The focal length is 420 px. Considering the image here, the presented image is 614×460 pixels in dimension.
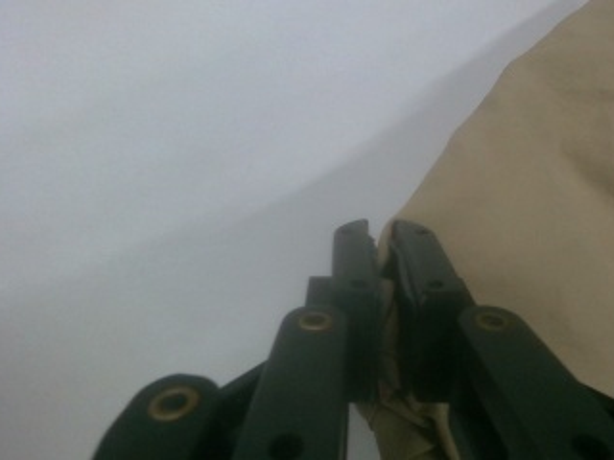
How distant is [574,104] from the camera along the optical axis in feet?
0.591

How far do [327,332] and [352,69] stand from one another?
0.164 meters

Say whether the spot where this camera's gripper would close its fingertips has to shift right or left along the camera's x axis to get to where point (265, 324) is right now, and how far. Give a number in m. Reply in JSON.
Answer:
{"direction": "left", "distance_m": 0.033}

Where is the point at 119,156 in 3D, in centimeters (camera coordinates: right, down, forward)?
(-7.5, -3.0, 17.5)

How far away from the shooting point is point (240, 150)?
0.180m

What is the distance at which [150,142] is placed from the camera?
0.178 m

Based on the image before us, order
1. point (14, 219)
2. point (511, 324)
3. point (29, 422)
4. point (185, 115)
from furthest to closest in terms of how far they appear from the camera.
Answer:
point (185, 115), point (14, 219), point (29, 422), point (511, 324)

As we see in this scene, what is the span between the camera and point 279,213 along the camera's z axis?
0.560ft

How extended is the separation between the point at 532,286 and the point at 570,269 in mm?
20

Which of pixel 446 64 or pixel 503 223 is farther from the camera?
pixel 446 64

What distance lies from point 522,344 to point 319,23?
0.193m

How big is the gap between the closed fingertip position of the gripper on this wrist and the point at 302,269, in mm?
55

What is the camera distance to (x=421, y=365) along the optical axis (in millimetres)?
79

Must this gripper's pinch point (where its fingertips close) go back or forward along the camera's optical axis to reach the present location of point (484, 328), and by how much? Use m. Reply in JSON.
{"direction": "back", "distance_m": 0.044}

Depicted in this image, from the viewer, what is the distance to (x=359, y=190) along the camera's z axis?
177mm

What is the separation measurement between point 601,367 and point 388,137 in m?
0.122

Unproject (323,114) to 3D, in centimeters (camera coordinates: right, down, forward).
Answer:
(0.8, -5.3, 19.0)

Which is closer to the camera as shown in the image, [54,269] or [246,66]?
[54,269]

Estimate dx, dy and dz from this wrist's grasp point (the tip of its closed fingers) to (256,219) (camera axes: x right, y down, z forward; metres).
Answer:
(-0.039, -0.012, 0.057)

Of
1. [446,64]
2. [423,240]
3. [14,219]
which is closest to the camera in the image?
[423,240]

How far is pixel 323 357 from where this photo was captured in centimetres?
6.4

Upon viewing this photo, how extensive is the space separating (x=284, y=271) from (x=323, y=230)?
0.075ft

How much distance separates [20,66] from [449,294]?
0.203 metres

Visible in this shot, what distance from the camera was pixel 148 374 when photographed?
5.74 inches

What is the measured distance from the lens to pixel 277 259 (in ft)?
0.537

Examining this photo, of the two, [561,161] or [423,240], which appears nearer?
[423,240]

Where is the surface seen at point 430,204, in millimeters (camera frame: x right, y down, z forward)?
(49, -10, 160)
